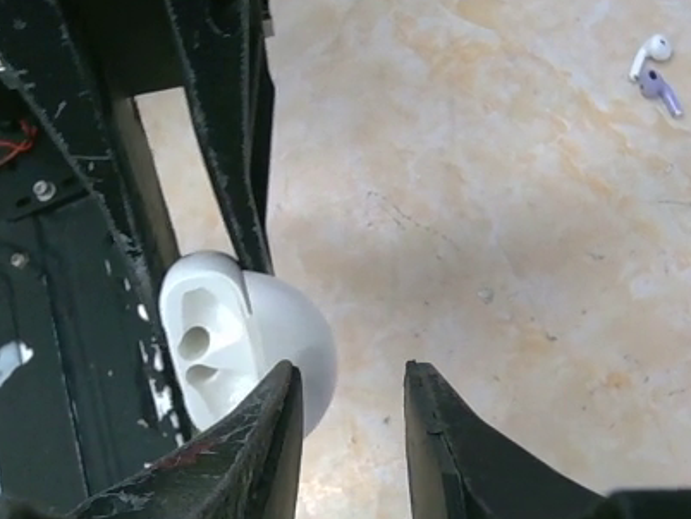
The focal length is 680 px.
Guess how far the white earbud at (655, 48) is from the lens. -> About 40.4cm.
Figure out whether the white earbud at (655, 48) lies left or right of the hand. -> Right.
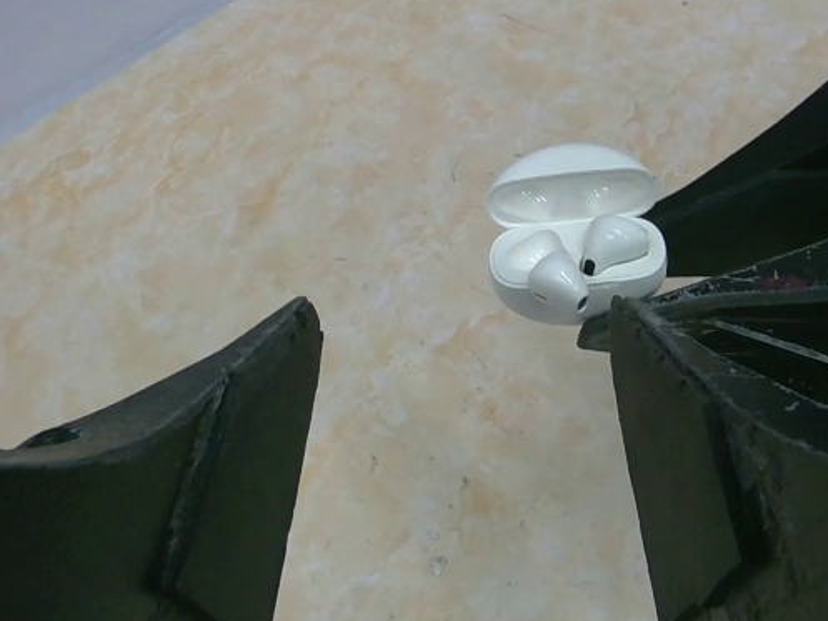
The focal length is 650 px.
Guess how far the white earbud at (613, 242) is from the lens. -> About 17.0cm.
Figure out whether the white earbud at (613, 242) lies left or right of the hand. -> Right.
